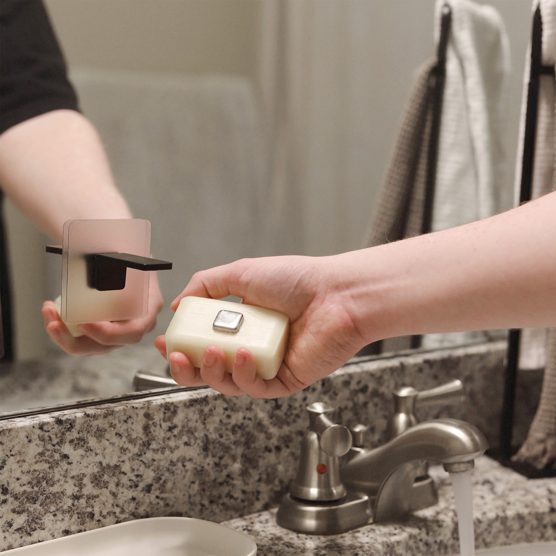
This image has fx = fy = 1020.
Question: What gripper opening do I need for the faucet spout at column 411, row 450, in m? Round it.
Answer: Looks like 0.03 m.

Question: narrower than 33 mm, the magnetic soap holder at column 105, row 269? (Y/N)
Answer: N

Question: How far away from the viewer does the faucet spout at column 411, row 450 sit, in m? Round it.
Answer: Close to 0.73 m.

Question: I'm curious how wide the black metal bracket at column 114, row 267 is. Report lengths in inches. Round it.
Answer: roughly 1 in

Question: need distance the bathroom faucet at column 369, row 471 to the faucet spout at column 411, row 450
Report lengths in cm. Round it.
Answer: Around 4 cm.

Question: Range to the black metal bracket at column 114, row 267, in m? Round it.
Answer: Looks like 0.67 m.

